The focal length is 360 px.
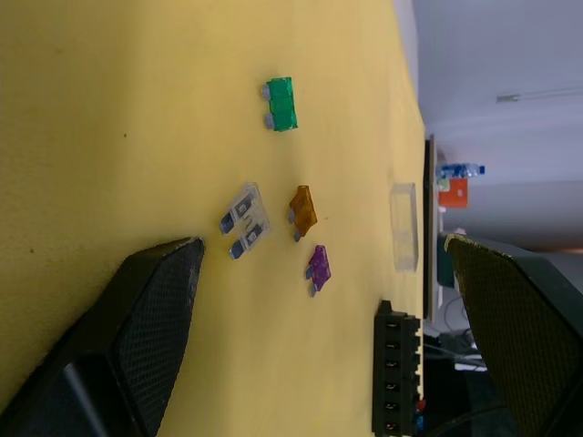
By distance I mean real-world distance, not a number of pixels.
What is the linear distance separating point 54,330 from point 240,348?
2.37 inches

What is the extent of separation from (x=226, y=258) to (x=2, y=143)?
62mm

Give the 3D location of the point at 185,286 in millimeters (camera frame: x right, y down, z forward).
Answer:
(-24, 15, 80)

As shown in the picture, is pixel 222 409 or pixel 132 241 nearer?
pixel 132 241

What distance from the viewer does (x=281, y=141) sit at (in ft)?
0.46

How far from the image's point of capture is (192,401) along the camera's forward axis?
9.1 cm

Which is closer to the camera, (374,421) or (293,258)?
(293,258)

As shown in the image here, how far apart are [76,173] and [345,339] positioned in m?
0.18

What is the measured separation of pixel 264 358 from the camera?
0.12 meters

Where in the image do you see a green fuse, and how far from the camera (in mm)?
(281, 103), 133 mm

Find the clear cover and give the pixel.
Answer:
(404,227)

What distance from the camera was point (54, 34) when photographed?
0.06 meters

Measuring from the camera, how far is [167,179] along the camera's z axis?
86mm

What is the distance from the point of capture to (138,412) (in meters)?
0.06

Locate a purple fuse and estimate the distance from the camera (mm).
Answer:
(318,269), 168 mm

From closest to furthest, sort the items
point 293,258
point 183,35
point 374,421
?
point 183,35
point 293,258
point 374,421

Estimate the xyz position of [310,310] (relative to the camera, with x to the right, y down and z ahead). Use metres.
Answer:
(0.008, 0.043, 0.166)

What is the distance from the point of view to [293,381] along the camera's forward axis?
147 millimetres

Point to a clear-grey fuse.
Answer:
(245, 221)

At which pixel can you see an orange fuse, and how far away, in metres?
[302,210], 0.152 metres

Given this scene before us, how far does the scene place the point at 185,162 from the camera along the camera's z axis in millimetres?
91
